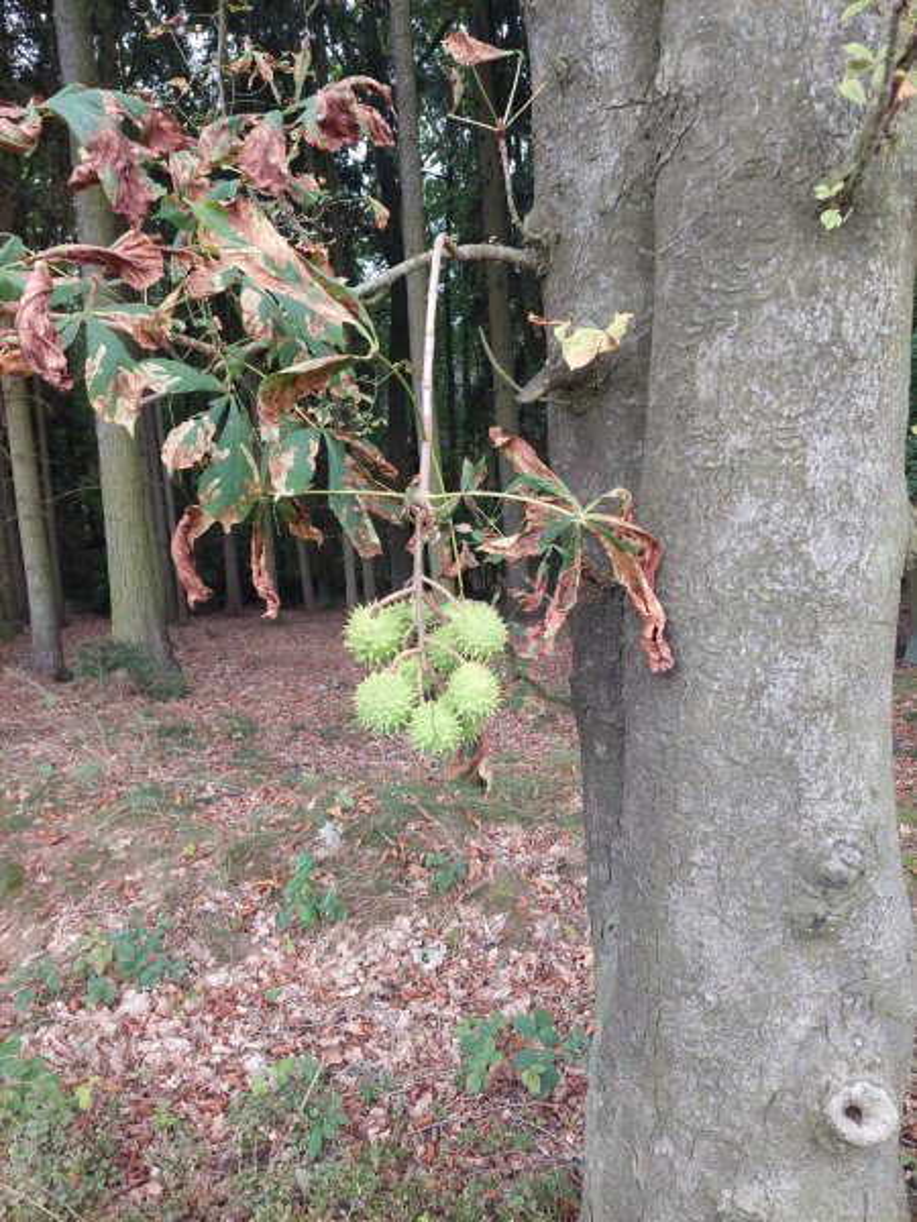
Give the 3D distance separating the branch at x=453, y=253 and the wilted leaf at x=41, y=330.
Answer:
about 37.9 cm
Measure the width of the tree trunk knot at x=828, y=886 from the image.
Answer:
about 6.4 cm
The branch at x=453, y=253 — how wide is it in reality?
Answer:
about 1.2 cm
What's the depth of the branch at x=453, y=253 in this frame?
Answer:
about 92.5 cm
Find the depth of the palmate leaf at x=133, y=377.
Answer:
about 90.1 cm
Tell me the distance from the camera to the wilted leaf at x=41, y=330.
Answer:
about 81.4 cm
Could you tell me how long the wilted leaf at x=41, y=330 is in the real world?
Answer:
about 10.1 cm
